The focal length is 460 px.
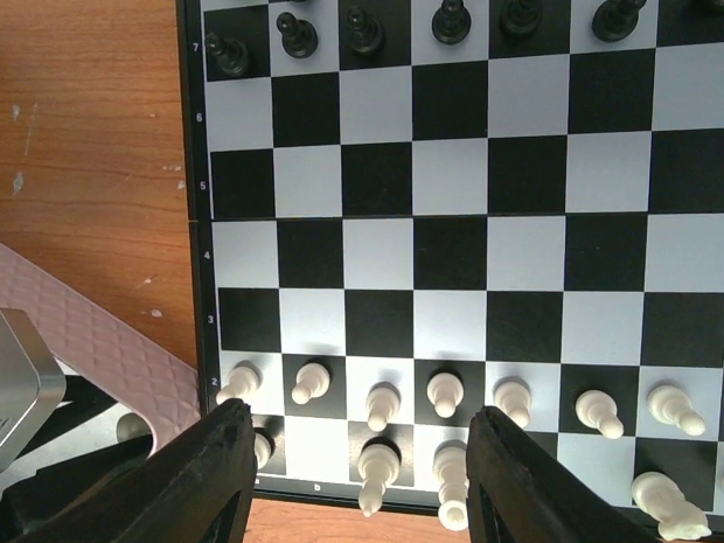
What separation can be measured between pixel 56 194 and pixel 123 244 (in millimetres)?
49

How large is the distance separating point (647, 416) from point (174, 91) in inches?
10.54

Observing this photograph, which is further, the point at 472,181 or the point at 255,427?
the point at 255,427

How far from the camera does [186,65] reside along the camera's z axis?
0.693 feet

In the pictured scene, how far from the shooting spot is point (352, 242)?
0.206 m

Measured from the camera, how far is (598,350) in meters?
0.194

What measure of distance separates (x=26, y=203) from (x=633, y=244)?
0.309 metres

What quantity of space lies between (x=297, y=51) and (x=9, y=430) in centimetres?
17.6

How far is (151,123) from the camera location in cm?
23.4

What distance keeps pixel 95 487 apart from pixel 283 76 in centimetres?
18.9

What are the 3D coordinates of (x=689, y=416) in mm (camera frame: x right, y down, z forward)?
(124, 55, 172)

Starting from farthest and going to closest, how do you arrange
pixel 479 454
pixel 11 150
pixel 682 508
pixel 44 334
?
pixel 11 150, pixel 44 334, pixel 682 508, pixel 479 454

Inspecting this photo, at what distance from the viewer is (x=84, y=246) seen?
0.250 m

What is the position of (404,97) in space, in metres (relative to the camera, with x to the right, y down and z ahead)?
(0.018, -0.074, 0.194)

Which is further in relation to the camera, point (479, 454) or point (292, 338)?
point (292, 338)

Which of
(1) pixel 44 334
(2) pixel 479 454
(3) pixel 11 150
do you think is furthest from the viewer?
(3) pixel 11 150

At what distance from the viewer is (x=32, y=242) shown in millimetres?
256

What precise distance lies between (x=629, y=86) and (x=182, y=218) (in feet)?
0.699

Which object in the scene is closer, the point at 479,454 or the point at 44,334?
the point at 479,454

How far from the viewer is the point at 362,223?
0.204 m

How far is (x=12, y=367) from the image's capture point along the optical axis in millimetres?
134

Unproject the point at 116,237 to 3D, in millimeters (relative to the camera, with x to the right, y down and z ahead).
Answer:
(-134, -18, 246)

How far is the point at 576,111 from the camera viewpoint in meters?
0.183
